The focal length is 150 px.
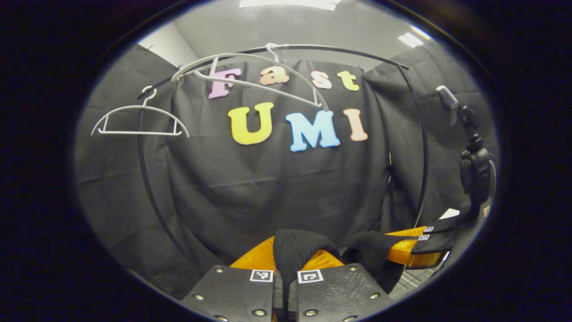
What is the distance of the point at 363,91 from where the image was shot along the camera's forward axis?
2.947 feet

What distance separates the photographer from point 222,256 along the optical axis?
79.9cm

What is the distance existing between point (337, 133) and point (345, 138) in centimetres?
7.2

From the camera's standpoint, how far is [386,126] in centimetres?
86.7

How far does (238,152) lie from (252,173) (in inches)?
6.79

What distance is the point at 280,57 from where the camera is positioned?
0.958 meters

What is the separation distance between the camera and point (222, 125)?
869 millimetres

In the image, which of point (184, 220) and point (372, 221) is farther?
point (372, 221)

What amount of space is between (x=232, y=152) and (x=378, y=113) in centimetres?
112.8

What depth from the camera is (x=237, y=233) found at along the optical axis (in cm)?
81.1

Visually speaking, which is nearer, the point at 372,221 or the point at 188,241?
the point at 188,241

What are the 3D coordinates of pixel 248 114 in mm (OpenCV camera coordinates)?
(-246, -371, 896)

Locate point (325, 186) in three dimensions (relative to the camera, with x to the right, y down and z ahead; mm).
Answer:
(264, 171, 884)

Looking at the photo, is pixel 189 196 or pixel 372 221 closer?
pixel 189 196

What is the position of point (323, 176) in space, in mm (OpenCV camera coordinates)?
(247, 101, 884)

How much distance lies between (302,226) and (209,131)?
3.147 feet

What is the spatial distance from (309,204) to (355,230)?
0.518 metres

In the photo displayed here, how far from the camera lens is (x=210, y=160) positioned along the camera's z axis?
0.833 metres

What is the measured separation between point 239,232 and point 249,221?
0.129m

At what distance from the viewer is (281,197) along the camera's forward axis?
0.856m

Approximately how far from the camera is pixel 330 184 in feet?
2.916
